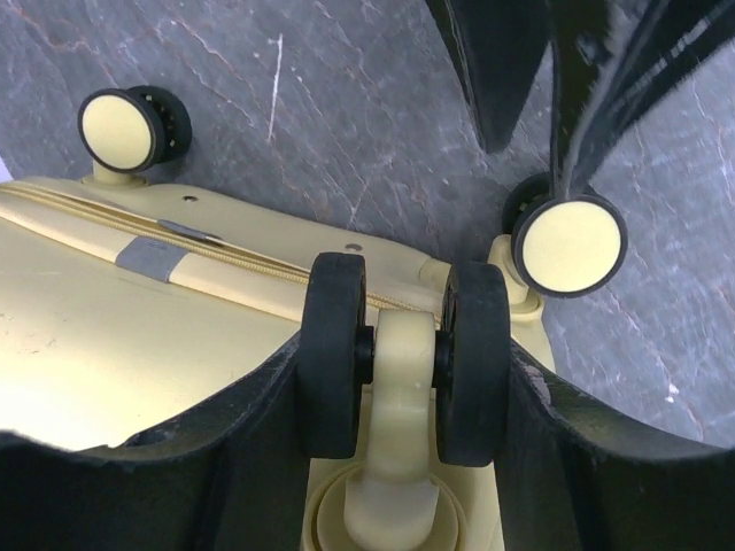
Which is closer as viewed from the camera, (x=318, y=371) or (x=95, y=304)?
(x=318, y=371)

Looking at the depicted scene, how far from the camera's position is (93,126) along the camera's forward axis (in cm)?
33.3

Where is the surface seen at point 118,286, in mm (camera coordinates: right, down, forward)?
(-106, 5, 222)

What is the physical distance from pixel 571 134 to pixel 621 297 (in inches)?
6.75

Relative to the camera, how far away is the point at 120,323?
20.5 centimetres

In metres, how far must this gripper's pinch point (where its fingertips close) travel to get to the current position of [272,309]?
0.08

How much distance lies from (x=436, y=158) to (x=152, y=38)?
0.22 m

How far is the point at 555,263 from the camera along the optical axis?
230 millimetres

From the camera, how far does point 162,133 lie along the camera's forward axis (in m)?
0.35

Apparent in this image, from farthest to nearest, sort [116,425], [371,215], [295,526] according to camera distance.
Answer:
[371,215]
[116,425]
[295,526]

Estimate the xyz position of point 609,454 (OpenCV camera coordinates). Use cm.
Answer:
(3.0, 2.2, 5.9)

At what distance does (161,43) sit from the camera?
1.171ft

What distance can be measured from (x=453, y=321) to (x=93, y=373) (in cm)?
13.5

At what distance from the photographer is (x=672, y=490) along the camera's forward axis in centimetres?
4.5

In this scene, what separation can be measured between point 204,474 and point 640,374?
292 millimetres

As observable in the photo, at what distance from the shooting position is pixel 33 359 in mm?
188

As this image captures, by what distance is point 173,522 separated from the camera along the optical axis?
0.191 feet

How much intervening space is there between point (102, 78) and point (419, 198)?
26.8 centimetres

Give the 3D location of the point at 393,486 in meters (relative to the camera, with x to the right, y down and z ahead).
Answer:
(0.007, 0.052, 0.122)

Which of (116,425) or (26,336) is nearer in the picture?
(116,425)

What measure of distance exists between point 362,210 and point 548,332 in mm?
144

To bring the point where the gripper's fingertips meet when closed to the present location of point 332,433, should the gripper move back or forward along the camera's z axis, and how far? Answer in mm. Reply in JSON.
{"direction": "back", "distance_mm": 30}

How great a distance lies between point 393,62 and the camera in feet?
0.94

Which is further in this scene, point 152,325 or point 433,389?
point 152,325

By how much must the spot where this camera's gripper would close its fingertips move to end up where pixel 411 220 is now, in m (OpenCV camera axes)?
(0.018, -0.054, 0.170)

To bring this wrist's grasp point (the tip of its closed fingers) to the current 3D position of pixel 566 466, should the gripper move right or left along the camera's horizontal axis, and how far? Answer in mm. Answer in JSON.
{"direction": "right", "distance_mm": 19}

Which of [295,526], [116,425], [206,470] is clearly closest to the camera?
[206,470]
